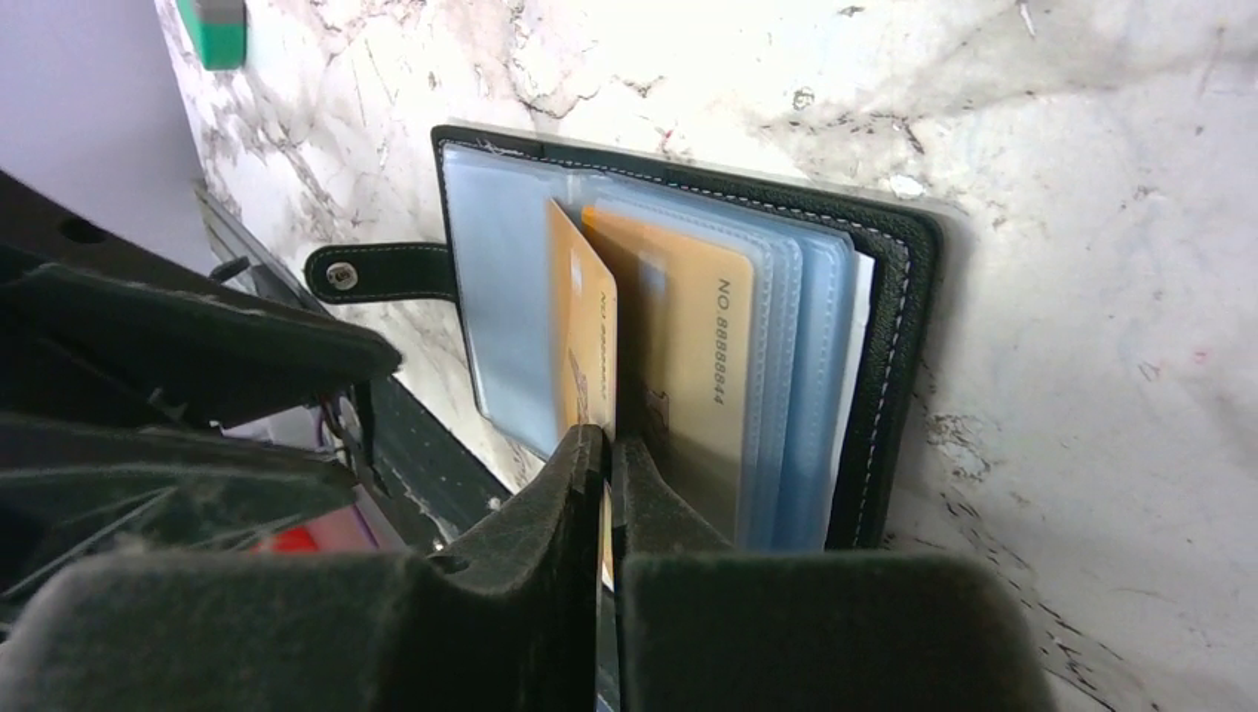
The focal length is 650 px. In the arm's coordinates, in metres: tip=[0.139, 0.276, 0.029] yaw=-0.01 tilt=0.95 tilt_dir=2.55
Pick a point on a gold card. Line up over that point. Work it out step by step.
Gold card: at (683, 278)
Spot straight below the gripper: (669, 415)
Offset right in the picture ≈ 0.017 m
Offset up in the picture ≈ 0.041 m
Picture right, in the arm's axes = (cos(yaw), sin(yaw)) = (cos(-0.01), sin(-0.01)) = (1.000, -0.010)
Picture up, in the arm's axes = (-sin(yaw), cos(yaw)) = (0.010, 1.000)
Move = offset right × picture right + offset up × picture up = 0.017 × (1.000, -0.010) + 0.041 × (0.010, 1.000) = (0.017, 0.041) m
New position = tip + move = (0.139, 0.276) + (0.017, 0.041) = (0.156, 0.317) m
Distance to move = √(0.017² + 0.041²) = 0.044 m
Lined up to begin with (within 0.02 m)? 0.044 ≥ 0.02, so no
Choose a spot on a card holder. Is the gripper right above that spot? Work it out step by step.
Card holder: at (853, 248)
Spot straight below the gripper: (669, 415)
Offset right in the picture ≈ 0.049 m
Offset up in the picture ≈ 0.051 m
Picture right, in the arm's axes = (cos(yaw), sin(yaw)) = (cos(-0.01), sin(-0.01)) = (1.000, -0.010)
Picture up, in the arm's axes = (-sin(yaw), cos(yaw)) = (0.010, 1.000)
Move = offset right × picture right + offset up × picture up = 0.049 × (1.000, -0.010) + 0.051 × (0.010, 1.000) = (0.050, 0.051) m
New position = tip + move = (0.139, 0.276) + (0.050, 0.051) = (0.189, 0.327) m
Distance to move = √(0.050² + 0.051²) = 0.071 m
Lined up (within 0.02 m)? 0.071 ≥ 0.02, so no
